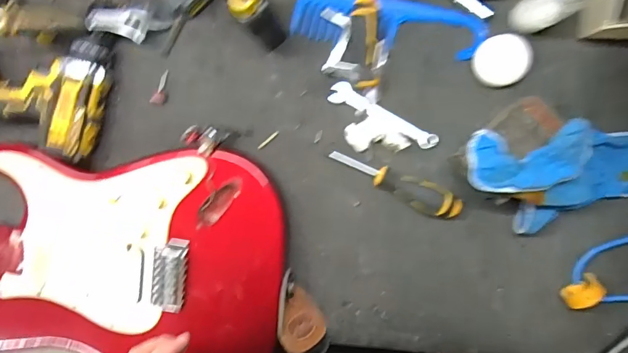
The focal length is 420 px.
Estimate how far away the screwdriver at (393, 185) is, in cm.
49.4
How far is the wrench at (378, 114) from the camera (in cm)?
50.0
